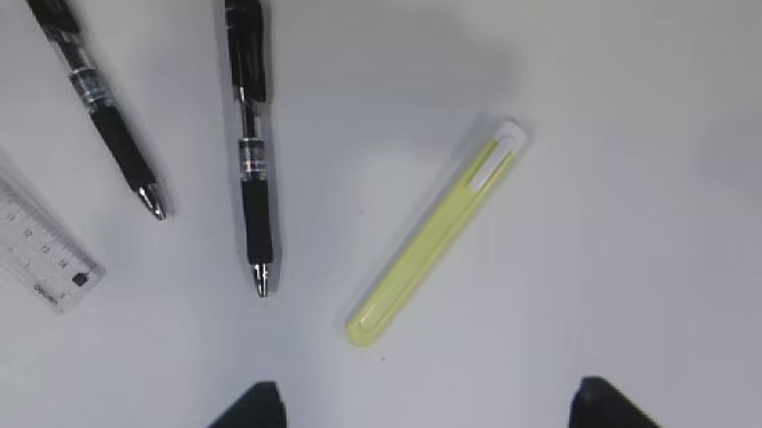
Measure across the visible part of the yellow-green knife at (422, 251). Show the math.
Real size ~ 12.9 cm
Opposite edges: (352, 343), (520, 126)
Apparent size = sqrt((520 - 352)**2 + (343 - 126)**2) = 274 px
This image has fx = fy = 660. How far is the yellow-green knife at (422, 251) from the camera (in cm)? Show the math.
Depth = focal length * real size / apparent size = 660 * 12.9 / 274 = 31.1 cm
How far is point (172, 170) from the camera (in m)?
0.307
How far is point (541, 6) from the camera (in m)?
0.309
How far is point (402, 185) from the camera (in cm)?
31.3
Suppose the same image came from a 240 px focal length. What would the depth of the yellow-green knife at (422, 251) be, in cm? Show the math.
Depth = focal length * real size / apparent size = 240 * 12.9 / 274 = 11.3 cm
